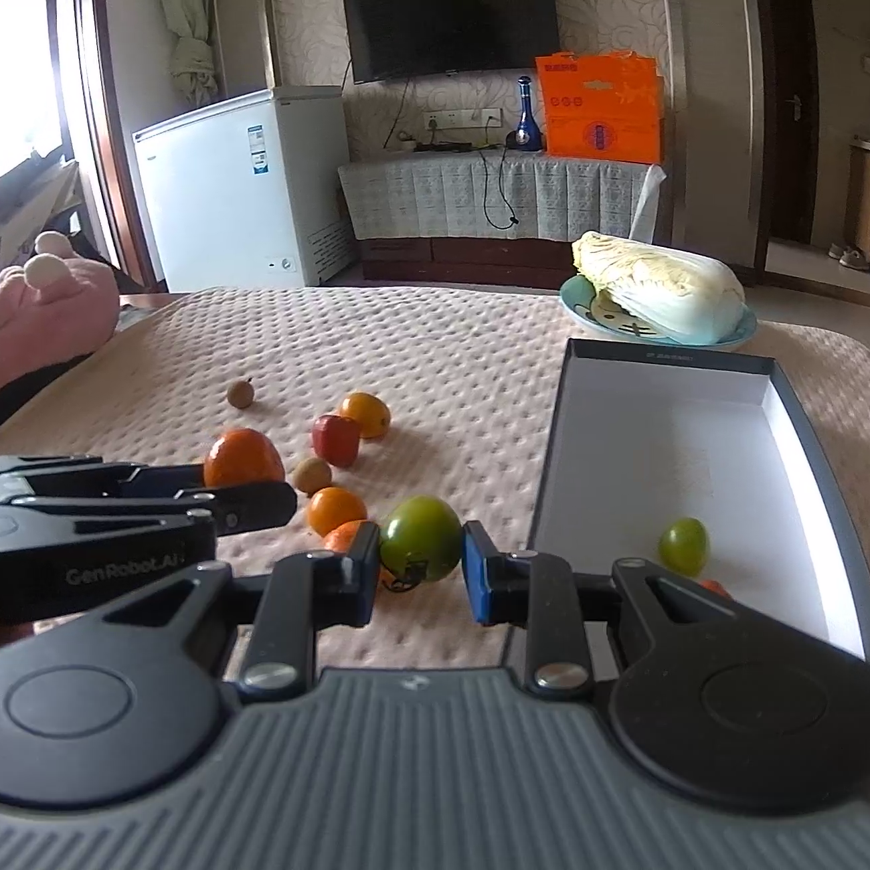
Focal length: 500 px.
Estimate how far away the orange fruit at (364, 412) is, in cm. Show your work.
True span ≈ 3.9 cm
Edges: (347, 395), (386, 434)
Span in pixels = √((386 − 347)² + (434 − 395)²) = 55 px
Depth = focal length × true span ÷ span in pixels = 500 × 3.9 ÷ 55 = 35.5 cm
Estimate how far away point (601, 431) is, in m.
0.33
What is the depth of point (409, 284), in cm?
198.6
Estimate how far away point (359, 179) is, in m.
1.80
